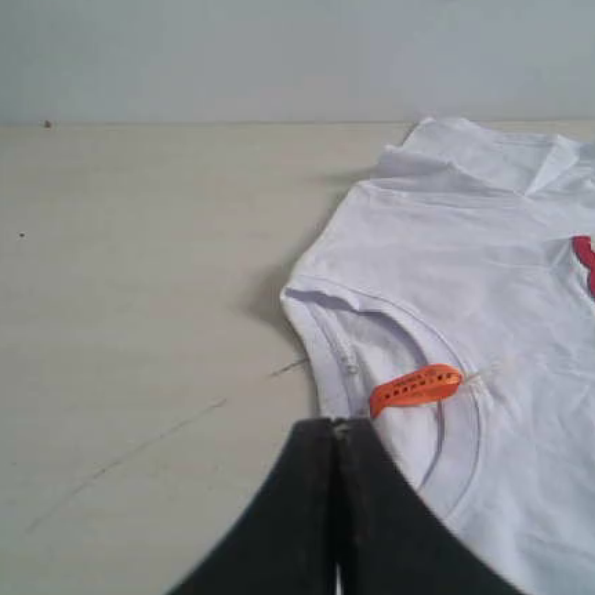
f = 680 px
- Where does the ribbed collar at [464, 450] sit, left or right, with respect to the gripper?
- With respect to the fingers, the ribbed collar at [464, 450] is located on the right.
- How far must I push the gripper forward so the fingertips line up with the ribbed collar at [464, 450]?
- The approach depth from the fingertips to the ribbed collar at [464, 450] is about 18.8 cm.
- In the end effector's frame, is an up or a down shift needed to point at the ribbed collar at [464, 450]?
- In the end effector's frame, pointing straight at the ribbed collar at [464, 450] requires the gripper to move down.
